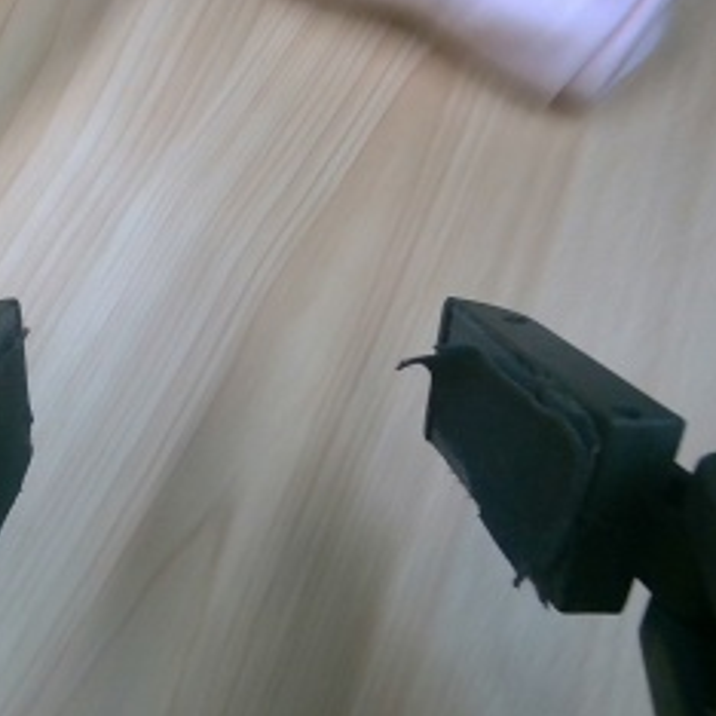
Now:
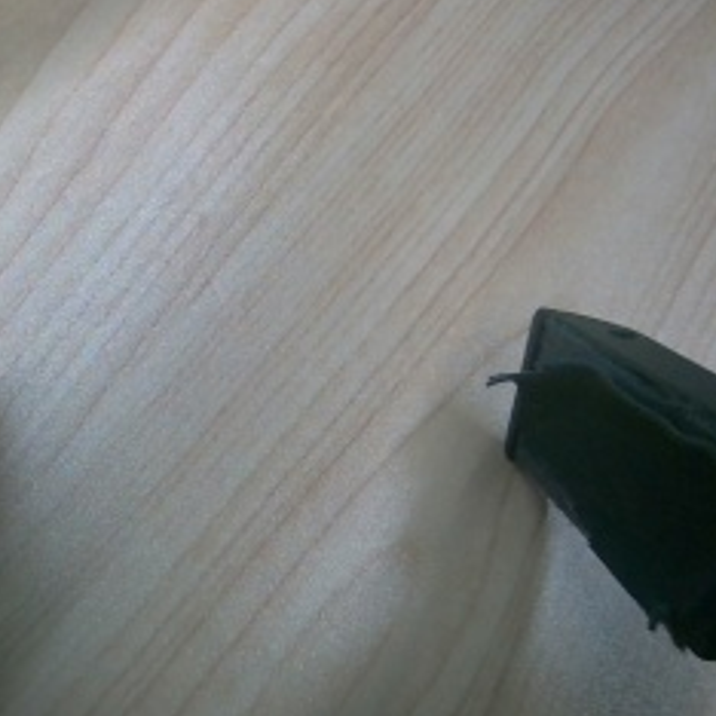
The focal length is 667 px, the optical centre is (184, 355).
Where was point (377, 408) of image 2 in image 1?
[75, 633]
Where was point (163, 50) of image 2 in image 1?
out of view
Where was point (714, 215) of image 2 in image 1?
[355, 381]
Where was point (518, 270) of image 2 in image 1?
[190, 474]
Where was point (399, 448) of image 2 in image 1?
[93, 667]
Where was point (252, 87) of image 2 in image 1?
out of view
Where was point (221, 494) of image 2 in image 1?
out of view
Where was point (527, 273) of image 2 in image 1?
[198, 475]
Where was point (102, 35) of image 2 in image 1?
out of view
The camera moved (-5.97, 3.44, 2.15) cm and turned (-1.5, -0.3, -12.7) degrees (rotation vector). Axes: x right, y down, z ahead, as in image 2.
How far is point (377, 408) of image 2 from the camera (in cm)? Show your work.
Match in image 1: (75, 633)
Lens distortion: small
Corrected for the turn = (75, 633) rotated by (1.5, 0.3, 12.7) degrees = (24, 583)
Disparity in x = 24 − 377 = -353 px
Pixels from centre = 24 − 184 = -160 px
Depth = (focal length × move right − pixels from centre × move ahead) / disparity = (667 × (-5.97) − (-160) × 2.15) / (-353) = (-3981.99 − (-344)) / (-353) = -3637.99 / (-353) = 10.3 cm
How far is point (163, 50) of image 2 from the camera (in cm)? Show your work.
Match in image 1: out of view, so can't triangulate
Depth ≈ 13.4 cm
